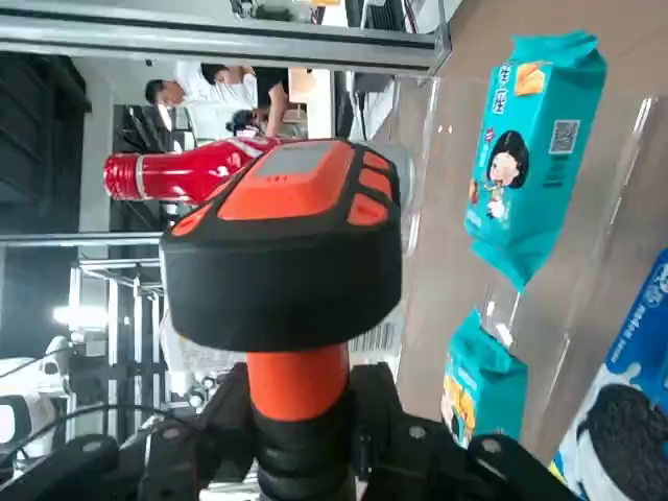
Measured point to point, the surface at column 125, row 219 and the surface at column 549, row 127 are 630.1 centimeters apart.
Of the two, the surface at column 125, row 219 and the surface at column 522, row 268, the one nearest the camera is the surface at column 522, row 268.
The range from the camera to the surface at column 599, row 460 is 20.1 centimeters.
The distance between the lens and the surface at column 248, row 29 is 49.1 centimeters.
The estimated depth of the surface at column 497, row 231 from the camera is 21.0 centimeters.
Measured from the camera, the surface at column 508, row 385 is 23.0 centimeters away.
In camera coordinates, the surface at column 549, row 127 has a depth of 18.1 centimeters.
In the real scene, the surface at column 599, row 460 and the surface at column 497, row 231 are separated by 12.6 centimeters, point to point.
